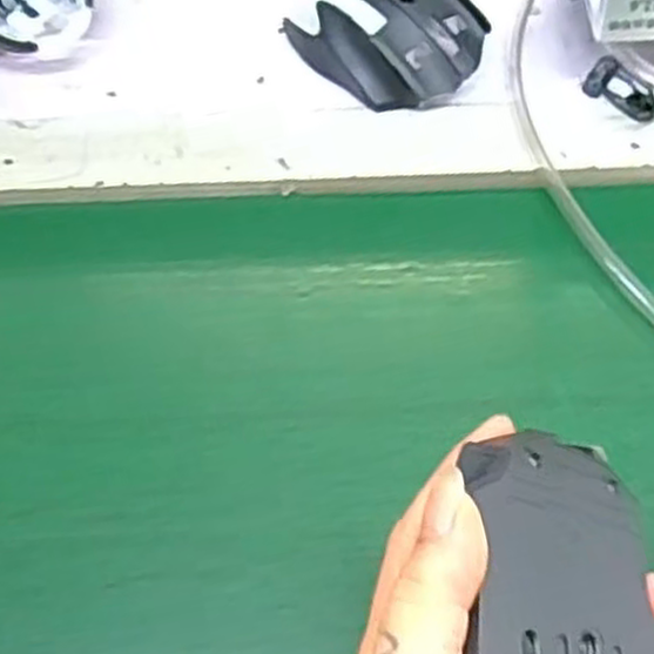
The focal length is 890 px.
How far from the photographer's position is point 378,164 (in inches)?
17.71

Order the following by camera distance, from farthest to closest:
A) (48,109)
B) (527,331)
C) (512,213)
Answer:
1. (48,109)
2. (512,213)
3. (527,331)

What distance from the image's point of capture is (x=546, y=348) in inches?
15.13

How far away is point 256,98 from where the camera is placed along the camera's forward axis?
1.584 feet

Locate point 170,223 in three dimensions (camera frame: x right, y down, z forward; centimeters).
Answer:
(-7.3, -4.7, 43.2)

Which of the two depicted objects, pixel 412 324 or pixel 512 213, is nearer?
pixel 412 324

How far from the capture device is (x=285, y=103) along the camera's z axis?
0.48 m

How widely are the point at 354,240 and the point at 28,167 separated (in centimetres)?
16.5

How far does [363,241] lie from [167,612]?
0.19m

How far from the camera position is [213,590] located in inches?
12.98

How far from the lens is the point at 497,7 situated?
20.16 inches

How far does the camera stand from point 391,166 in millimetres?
450

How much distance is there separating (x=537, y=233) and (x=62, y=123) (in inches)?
9.58

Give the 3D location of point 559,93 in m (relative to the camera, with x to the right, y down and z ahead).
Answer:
(0.121, -0.120, 0.479)

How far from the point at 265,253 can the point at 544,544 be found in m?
0.22

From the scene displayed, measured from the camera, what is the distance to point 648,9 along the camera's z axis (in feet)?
1.48

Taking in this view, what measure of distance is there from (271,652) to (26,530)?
0.351 feet

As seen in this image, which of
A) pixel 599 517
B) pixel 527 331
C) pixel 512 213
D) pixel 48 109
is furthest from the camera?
pixel 48 109

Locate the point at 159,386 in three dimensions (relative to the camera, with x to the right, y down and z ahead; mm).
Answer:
(-70, 26, 377)

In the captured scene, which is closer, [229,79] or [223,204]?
[223,204]

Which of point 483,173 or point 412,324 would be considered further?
point 483,173

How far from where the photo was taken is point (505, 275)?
0.41m

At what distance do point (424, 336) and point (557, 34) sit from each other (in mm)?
219
